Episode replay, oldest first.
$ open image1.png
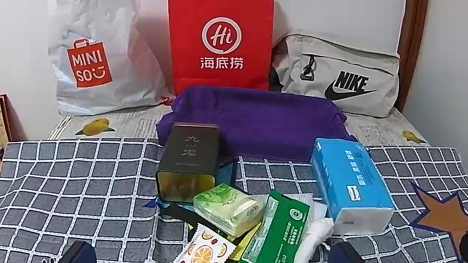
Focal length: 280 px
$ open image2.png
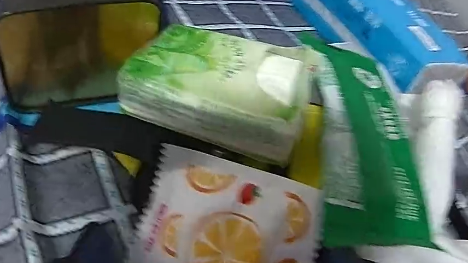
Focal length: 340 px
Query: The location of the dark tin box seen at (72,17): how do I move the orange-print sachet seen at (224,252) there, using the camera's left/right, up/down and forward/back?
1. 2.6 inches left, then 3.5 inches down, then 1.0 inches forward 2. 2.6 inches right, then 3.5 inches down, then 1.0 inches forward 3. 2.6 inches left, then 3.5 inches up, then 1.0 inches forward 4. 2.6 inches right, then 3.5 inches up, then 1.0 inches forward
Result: 3. 2.6 inches left, then 3.5 inches up, then 1.0 inches forward
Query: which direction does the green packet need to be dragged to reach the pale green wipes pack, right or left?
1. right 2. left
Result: 2. left
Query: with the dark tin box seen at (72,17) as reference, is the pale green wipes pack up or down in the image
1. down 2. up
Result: 1. down
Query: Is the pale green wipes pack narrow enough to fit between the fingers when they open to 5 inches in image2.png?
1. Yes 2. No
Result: 1. Yes
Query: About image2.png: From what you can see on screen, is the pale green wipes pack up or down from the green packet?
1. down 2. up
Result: 2. up
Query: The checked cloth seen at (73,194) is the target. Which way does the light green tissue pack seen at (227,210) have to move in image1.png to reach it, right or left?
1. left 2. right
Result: 1. left
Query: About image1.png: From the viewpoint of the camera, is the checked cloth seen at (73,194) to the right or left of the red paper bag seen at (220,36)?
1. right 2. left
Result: 2. left
